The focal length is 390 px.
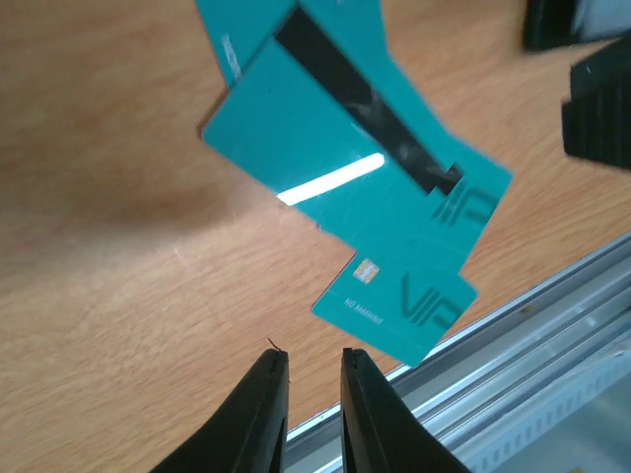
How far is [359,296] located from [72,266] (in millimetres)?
108

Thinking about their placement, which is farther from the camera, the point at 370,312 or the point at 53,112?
the point at 370,312

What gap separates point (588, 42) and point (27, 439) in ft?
0.836

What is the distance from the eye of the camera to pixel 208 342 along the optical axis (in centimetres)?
14.6

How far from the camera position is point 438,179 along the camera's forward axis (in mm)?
159

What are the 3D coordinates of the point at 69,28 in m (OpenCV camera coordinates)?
(-0.058, -0.049, 0.091)

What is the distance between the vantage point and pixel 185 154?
0.114m

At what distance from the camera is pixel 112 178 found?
10.9 centimetres

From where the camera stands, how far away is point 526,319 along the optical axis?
9.97 inches

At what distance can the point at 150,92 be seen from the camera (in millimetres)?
103

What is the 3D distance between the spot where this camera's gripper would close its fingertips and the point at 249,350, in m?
0.067

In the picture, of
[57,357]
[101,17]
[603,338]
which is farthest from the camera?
[603,338]

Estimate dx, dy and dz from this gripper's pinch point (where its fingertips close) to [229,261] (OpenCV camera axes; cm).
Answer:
(-3.0, -2.4, 4.0)

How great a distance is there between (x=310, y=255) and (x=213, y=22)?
84 mm

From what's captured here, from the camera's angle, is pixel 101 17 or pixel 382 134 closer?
pixel 101 17

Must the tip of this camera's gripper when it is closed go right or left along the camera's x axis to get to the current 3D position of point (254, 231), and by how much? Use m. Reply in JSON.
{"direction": "left", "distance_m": 0.021}

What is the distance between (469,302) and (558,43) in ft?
0.407

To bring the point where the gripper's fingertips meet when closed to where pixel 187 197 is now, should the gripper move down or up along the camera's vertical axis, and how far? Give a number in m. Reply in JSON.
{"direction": "up", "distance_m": 0.045}

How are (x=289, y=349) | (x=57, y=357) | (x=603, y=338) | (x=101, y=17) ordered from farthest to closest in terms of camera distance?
(x=603, y=338), (x=289, y=349), (x=57, y=357), (x=101, y=17)

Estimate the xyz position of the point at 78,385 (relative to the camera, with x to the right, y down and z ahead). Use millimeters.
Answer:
(-80, 52, 131)

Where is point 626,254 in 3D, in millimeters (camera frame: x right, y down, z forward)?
(224, 15, 272)

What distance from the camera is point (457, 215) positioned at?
0.568 ft

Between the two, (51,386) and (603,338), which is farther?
(603,338)

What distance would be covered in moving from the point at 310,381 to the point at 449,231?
0.309 feet

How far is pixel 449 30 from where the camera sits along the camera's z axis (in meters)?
0.133

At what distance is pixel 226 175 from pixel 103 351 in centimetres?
7.3

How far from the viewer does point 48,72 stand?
93mm
